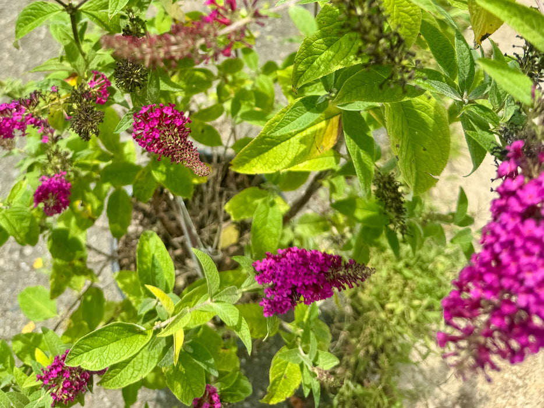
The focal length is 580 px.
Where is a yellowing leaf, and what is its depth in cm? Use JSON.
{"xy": [177, 344], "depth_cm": 40.4}
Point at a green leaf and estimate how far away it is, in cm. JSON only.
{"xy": [290, 137], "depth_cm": 41.3}
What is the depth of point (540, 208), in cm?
28.2
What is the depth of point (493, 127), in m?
0.36
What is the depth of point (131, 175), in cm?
51.9
